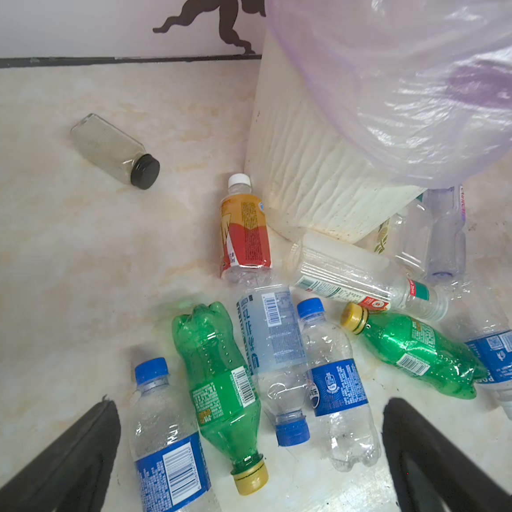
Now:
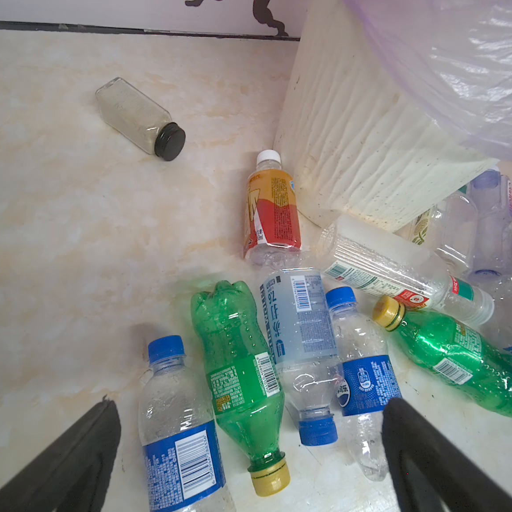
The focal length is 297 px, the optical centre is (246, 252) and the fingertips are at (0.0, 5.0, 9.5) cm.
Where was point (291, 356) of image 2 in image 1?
[264, 368]
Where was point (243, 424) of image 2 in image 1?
[224, 433]
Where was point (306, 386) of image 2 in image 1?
[279, 393]
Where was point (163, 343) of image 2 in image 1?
[148, 366]
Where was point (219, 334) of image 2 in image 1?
[198, 353]
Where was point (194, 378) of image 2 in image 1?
[178, 396]
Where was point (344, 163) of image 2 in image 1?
[304, 188]
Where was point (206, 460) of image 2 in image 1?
[192, 469]
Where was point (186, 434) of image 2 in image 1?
[172, 447]
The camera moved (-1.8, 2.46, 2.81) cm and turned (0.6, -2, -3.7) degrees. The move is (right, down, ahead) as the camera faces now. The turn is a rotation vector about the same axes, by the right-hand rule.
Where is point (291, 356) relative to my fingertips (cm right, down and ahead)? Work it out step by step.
In image 1: (264, 368)
Lens distortion: small
With the camera's turn undone = (264, 368) rotated by (-0.6, 2, 3.7) degrees = (267, 373)
Disparity in x = 267 - 291 = -24 px
Pixels from centre = 267 - 246 = 21 px
Depth = (focal length * move right - pixels from centre * move ahead) / disparity = (297 * (-1.8) - 21 * 2.81) / (-24) = (-534.6 - 59.01) / (-24) = -593.61 / (-24) = 24.7 cm
Right of the camera: about 3.7 cm
Down from the camera: about 8.2 cm
Offset = (right, down, depth) - fingertips = (3.7, 8.2, 24.7) - (0.0, 5.0, 9.5) = (3.7, 3.2, 15.2) cm
Between the fingers? no
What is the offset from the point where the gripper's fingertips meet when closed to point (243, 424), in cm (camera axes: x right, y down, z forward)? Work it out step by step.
In image 1: (224, 433)
Lens distortion: small
With the camera's turn undone = (224, 433) rotated by (-0.6, 2, 3.7) degrees = (223, 435)
Disparity in x = 223 - 243 = -20 px
Pixels from centre = 223 - 246 = -23 px
Depth = (focal length * move right - pixels from centre * move ahead) / disparity = (297 * (-1.8) - (-23) * 2.81) / (-20) = (-534.6 - (-64.63)) / (-20) = -469.97 / (-20) = 23.5 cm
Right of the camera: about -0.3 cm
Down from the camera: about 12.8 cm
Offset = (right, down, depth) - fingertips = (-0.3, 12.8, 23.5) - (0.0, 5.0, 9.5) = (-0.3, 7.8, 14.0) cm
Between the fingers? no
